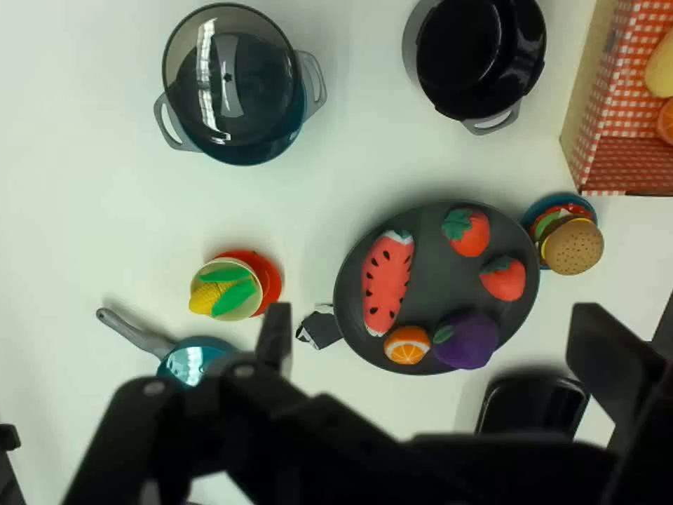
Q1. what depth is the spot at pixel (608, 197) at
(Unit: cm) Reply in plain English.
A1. The estimated depth of the spot at pixel (608, 197) from the camera is 61.8 cm.

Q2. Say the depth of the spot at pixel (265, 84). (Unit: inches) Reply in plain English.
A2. The z-distance from the camera to the spot at pixel (265, 84) is 16.7 in.

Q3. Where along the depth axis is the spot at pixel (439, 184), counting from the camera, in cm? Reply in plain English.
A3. The spot at pixel (439, 184) appears at a camera distance of 58.6 cm.

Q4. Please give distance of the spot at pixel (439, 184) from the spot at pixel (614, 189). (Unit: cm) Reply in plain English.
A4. As the crow flies, the spot at pixel (439, 184) to the spot at pixel (614, 189) is 17.5 cm.

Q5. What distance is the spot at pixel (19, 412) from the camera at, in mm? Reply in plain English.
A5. The spot at pixel (19, 412) lies at roughly 693 mm from the camera.

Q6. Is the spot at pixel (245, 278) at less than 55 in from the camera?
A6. Yes

